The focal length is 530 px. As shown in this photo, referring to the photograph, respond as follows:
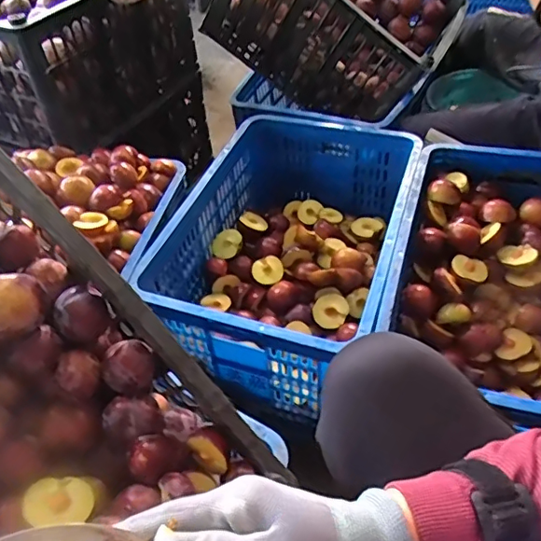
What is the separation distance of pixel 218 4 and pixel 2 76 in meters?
0.483

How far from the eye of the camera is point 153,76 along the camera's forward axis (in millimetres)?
1204

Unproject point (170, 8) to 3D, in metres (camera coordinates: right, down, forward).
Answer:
(-0.219, -0.571, 1.149)

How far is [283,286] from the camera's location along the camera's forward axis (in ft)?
3.137

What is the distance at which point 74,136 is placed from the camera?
3.438 feet

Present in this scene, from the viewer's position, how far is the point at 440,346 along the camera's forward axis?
2.747 feet

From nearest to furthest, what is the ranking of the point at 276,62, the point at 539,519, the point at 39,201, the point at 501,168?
the point at 539,519 < the point at 39,201 < the point at 501,168 < the point at 276,62

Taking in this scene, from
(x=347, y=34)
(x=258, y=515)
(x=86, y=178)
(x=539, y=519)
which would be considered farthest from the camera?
(x=347, y=34)

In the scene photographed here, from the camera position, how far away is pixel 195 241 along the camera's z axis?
97.2 centimetres

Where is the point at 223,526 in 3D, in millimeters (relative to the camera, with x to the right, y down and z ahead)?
(-23, 128, 262)

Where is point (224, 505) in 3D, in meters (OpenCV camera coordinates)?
(-0.024, 0.121, 0.271)

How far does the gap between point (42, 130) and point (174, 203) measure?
31.1 centimetres

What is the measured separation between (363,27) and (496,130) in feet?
1.125

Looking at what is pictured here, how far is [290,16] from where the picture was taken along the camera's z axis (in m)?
1.116

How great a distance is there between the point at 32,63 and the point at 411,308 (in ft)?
2.540

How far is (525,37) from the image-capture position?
1162mm

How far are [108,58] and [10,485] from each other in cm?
86.9

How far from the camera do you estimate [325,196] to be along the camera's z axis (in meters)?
1.207

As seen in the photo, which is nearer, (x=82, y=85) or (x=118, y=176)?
(x=118, y=176)

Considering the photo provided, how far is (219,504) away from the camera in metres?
0.273

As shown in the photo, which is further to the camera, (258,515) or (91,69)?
(91,69)

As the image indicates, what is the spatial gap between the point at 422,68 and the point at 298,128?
0.272 m

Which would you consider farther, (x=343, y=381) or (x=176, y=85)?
(x=176, y=85)
